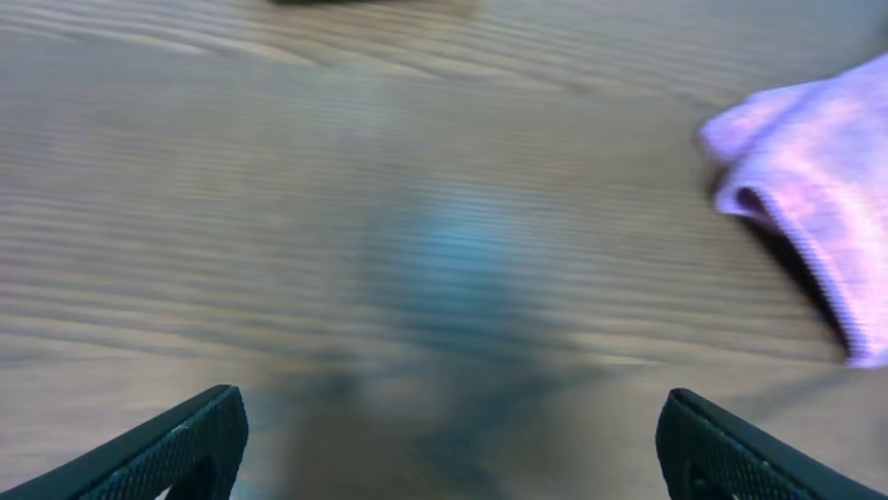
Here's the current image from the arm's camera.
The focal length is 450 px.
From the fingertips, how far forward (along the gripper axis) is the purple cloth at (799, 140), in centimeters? 19.1
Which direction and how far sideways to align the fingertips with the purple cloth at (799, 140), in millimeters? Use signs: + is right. +205
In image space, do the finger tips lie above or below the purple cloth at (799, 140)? below
